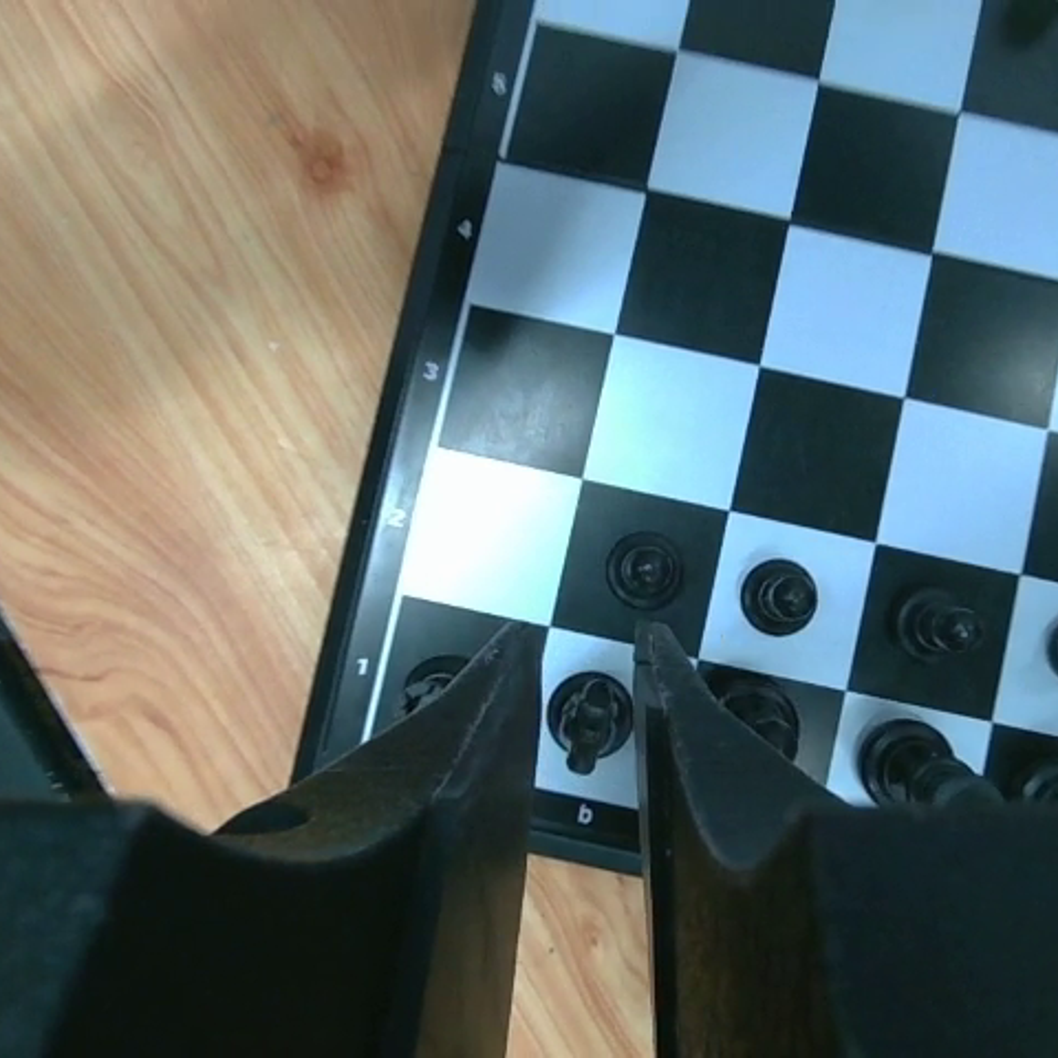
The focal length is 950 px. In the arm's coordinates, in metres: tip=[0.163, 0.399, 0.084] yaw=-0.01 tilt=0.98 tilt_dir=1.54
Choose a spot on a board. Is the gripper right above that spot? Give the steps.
Board: at (1032, 307)
Where the gripper would land: (589, 643)
Gap right in the picture: about 0.094 m
Gap up in the picture: about 0.071 m
Picture right, in the arm's axes = (cos(yaw), sin(yaw)) = (cos(-0.01), sin(-0.01)) = (1.000, -0.010)
Picture up, in the arm's axes = (-sin(yaw), cos(yaw)) = (0.010, 1.000)
Move = gap right * picture right + gap up * picture up = 0.094 * (1.000, -0.010) + 0.071 * (0.010, 1.000) = (0.095, 0.070) m
New position = tip + move = (0.163, 0.399) + (0.095, 0.070) = (0.258, 0.469) m
Length of the move = sqrt(0.095^2 + 0.070^2) = 0.118 m
Lined up (within 0.02 m)? 0.118 >= 0.02, so no
